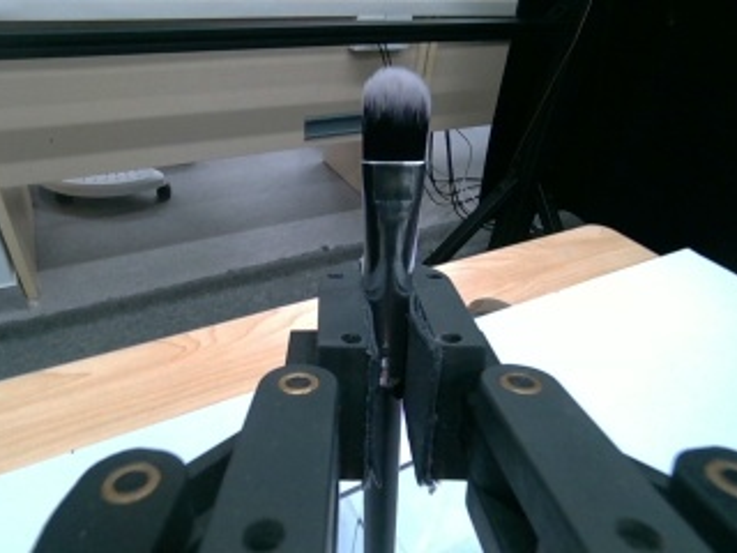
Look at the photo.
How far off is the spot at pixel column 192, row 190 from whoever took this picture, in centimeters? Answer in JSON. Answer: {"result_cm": 180.2}
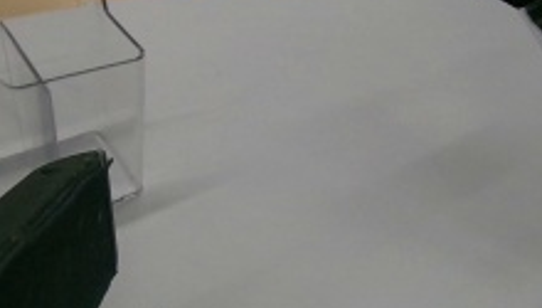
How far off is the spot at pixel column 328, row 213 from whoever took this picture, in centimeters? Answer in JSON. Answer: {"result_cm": 29.6}
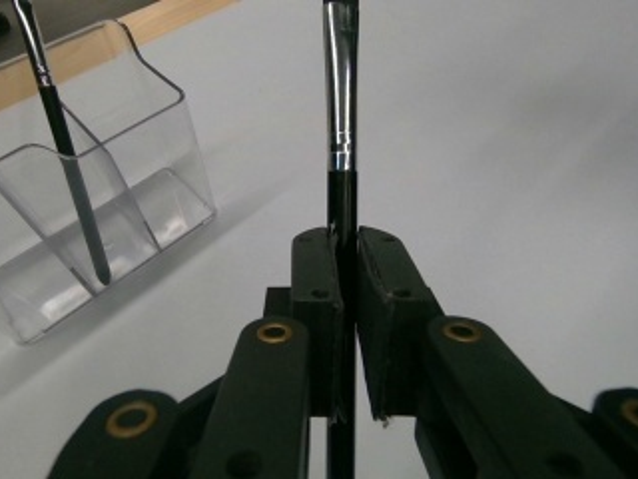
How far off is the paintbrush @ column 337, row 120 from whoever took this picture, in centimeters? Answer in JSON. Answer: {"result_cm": 8.8}
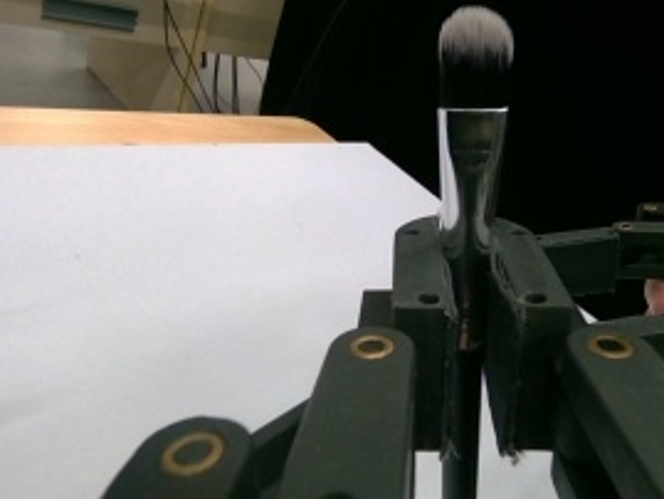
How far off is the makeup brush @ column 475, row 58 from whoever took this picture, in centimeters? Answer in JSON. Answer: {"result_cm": 7.7}
